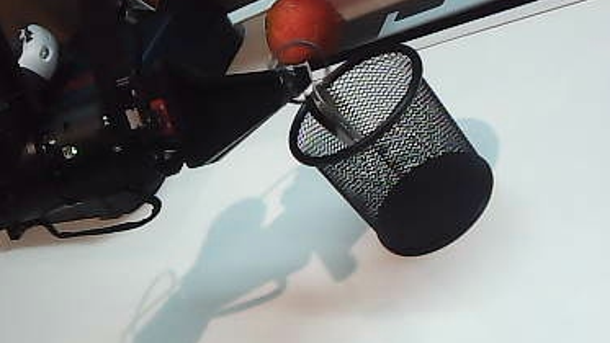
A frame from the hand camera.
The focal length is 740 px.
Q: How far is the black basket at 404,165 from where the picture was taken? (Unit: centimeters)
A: It's about 43.0 cm away.
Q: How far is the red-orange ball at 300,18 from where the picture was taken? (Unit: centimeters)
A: It's about 70.2 cm away.
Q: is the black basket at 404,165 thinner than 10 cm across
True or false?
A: true
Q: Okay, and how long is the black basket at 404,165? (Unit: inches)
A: Estimated 5.1 in.
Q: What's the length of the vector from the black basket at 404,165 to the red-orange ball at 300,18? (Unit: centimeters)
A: ~32.8 cm
